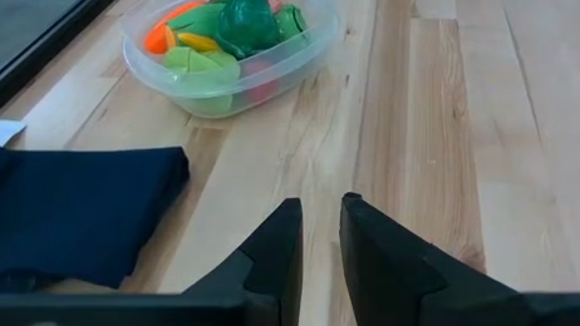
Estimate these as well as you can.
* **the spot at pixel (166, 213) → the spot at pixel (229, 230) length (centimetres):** 4.6
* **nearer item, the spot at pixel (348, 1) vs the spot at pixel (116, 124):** spot at pixel (116, 124)
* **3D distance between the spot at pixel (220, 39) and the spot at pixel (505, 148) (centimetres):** 21.8
